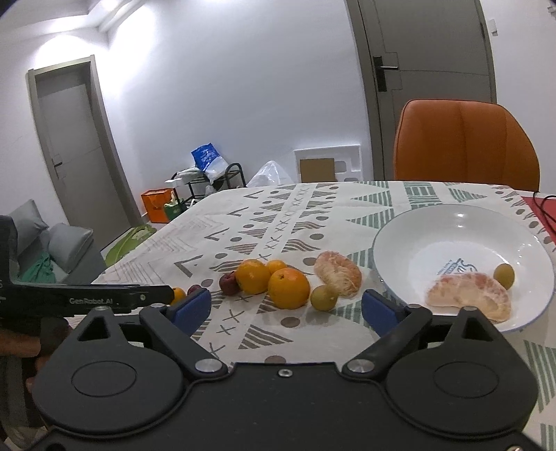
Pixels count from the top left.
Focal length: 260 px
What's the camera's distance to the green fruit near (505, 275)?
0.18 meters from the camera.
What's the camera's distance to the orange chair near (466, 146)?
0.59 meters from the camera.
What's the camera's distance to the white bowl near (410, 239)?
0.28 meters from the camera.
